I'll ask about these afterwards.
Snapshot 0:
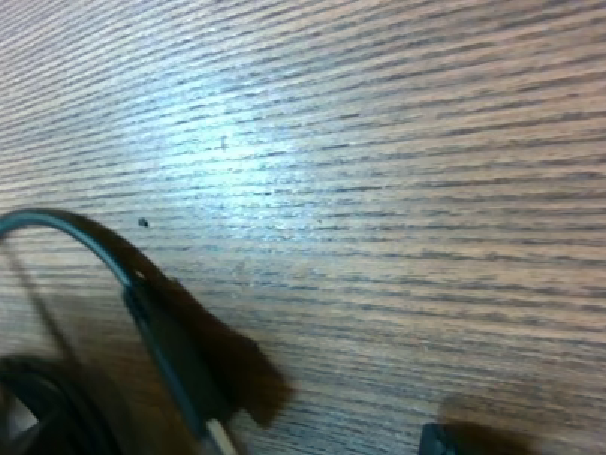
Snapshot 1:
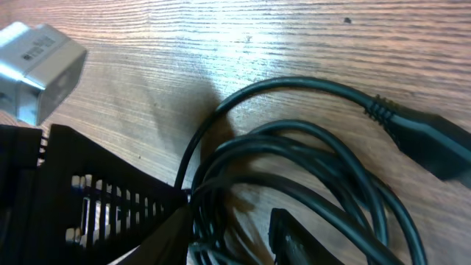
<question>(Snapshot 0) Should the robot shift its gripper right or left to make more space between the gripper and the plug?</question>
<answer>right</answer>
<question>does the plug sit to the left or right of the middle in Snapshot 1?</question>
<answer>right</answer>
